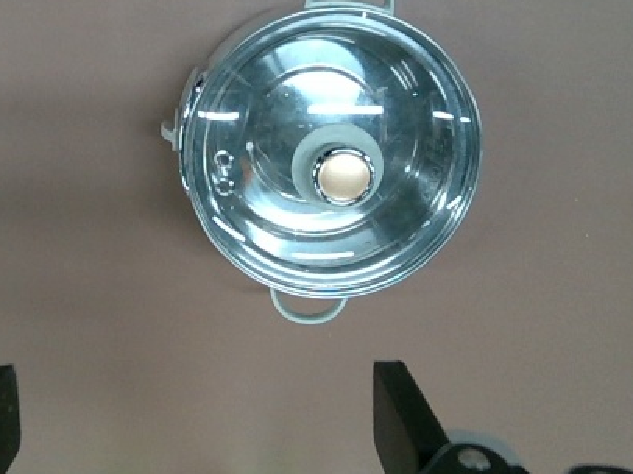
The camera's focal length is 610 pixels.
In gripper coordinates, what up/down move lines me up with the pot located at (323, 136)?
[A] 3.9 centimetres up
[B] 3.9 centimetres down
[A]
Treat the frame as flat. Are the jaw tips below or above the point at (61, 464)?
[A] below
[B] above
[B]
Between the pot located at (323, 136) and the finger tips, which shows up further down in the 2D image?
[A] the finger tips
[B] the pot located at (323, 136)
[A]
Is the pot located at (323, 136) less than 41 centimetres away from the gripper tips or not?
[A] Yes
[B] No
[A]
